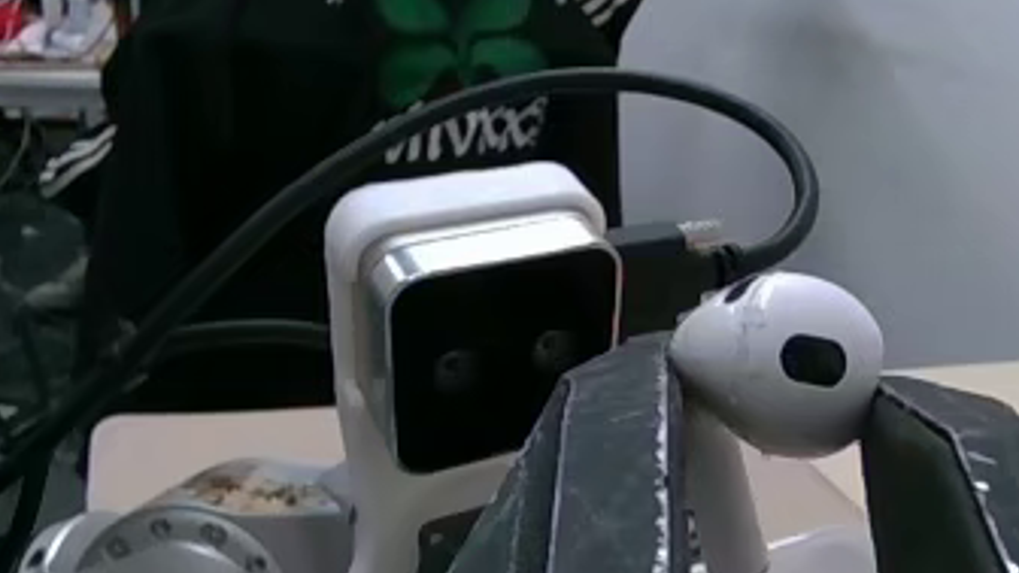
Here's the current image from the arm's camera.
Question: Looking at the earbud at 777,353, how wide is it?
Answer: 17mm.

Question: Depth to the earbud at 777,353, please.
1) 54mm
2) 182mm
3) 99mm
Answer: 3

